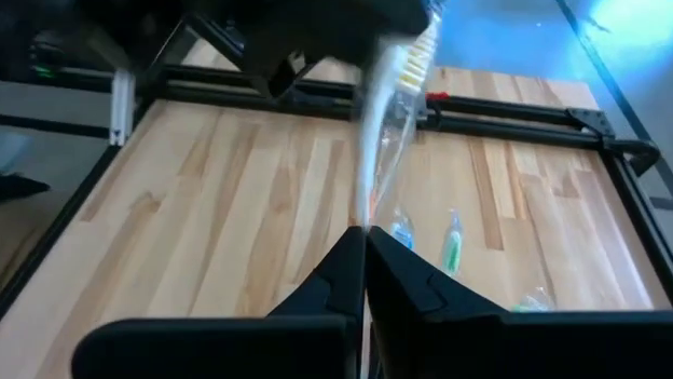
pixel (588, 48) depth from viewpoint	2.20m.
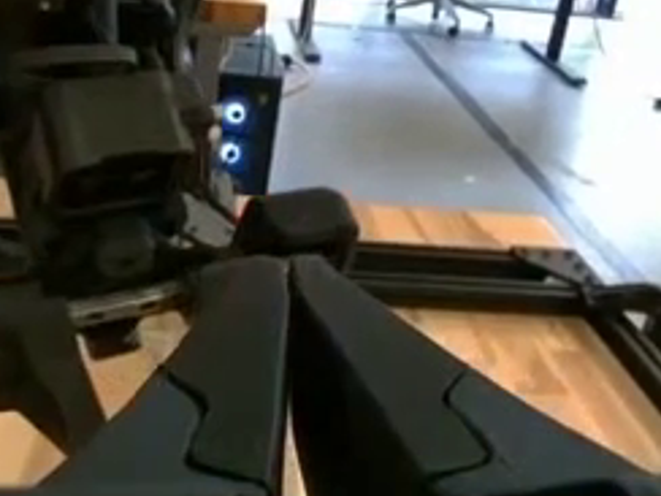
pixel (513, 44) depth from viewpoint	4.44m.
